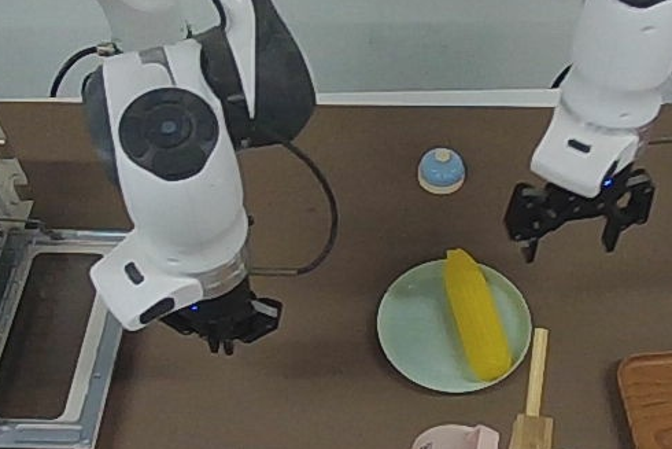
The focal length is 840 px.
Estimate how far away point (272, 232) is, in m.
1.104
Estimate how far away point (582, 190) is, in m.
0.723
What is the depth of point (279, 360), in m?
0.992
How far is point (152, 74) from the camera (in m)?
0.629
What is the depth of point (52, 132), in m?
1.203
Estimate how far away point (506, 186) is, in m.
1.163
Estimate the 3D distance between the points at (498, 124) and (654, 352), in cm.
41.9
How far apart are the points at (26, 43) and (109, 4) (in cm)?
81.8
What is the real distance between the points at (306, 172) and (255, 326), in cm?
40.2
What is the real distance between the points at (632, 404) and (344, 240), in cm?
41.6
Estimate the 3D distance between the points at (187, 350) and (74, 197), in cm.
30.1
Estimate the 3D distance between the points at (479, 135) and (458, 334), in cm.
34.4
